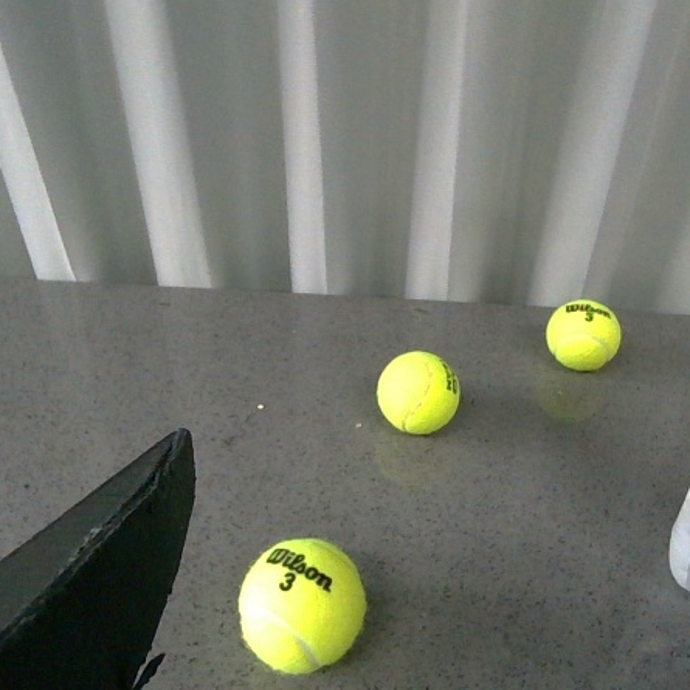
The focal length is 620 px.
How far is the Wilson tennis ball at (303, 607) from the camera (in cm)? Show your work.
Actual size: about 6.8 cm
Edge pixels: (238, 607), (366, 607)
Size in pixels = 366 - 238 = 128 px
Distance from the camera = focal length * actual size / size in pixels = 620 * 6.8 / 128 = 32.9 cm
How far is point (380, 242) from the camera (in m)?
0.708
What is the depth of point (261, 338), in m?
0.626
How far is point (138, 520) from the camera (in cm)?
8.0
